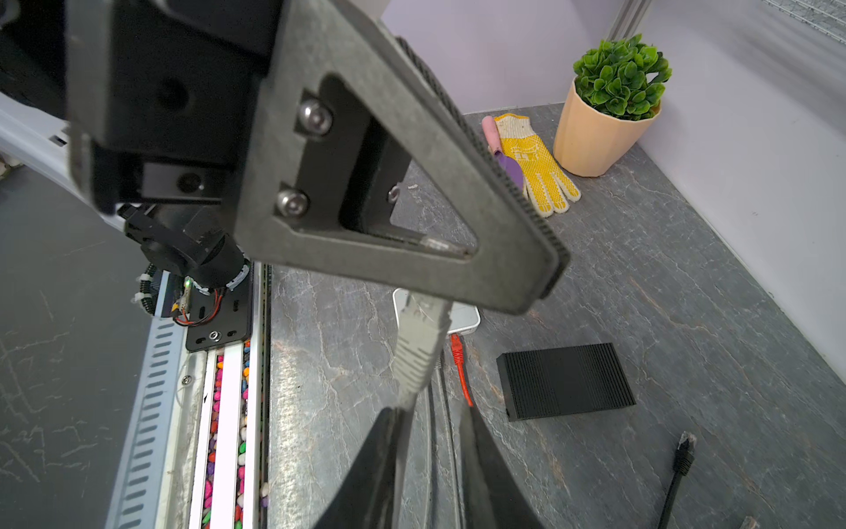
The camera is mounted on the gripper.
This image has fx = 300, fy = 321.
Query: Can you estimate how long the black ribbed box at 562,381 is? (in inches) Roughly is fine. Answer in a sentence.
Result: The length of the black ribbed box at 562,381 is about 6 in.
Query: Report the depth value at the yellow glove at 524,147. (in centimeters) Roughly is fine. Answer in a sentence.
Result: Relative to the camera, the yellow glove at 524,147 sits at a depth of 57 cm.
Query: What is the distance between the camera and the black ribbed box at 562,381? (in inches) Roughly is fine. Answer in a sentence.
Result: The black ribbed box at 562,381 has a depth from the camera of 13 in.
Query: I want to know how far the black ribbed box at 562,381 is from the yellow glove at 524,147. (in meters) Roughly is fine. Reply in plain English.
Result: Straight-line distance, the black ribbed box at 562,381 to the yellow glove at 524,147: 0.40 m.
